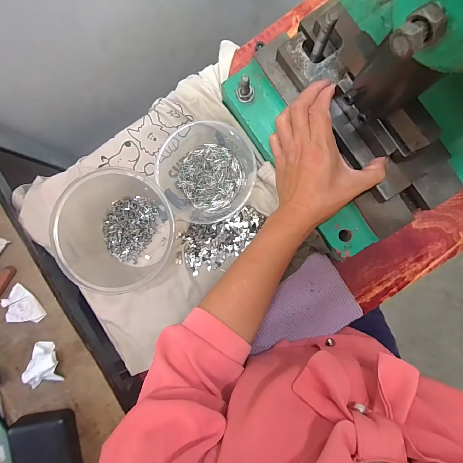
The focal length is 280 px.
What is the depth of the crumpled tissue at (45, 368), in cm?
35.4
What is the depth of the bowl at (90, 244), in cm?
36.2
